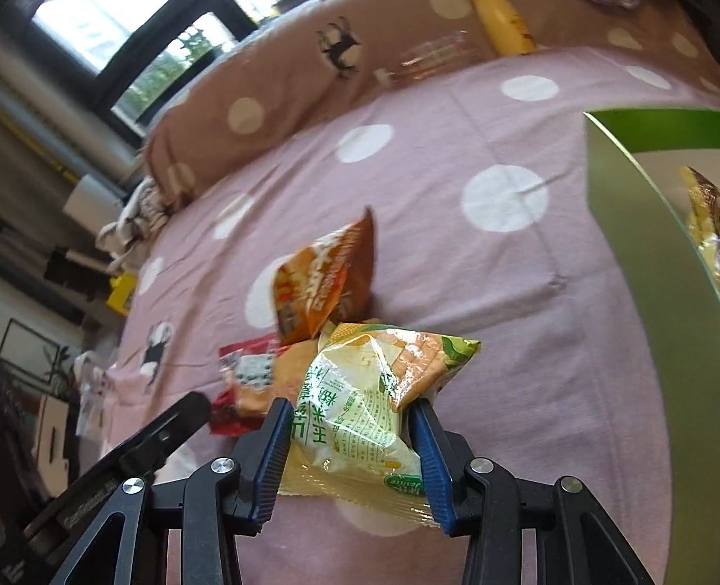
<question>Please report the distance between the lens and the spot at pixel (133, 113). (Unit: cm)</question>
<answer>90 centimetres, roughly.</answer>
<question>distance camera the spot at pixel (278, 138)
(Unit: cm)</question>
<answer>About 49 centimetres.</answer>
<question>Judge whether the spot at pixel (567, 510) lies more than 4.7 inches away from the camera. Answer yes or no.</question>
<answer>no</answer>
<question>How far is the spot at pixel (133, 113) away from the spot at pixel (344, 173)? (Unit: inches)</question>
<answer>roughly 50 inches</answer>
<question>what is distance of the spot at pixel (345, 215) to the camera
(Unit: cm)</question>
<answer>I'd say 27 centimetres.</answer>
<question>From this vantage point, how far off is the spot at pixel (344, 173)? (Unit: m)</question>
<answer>The spot at pixel (344, 173) sits about 0.31 metres away.</answer>
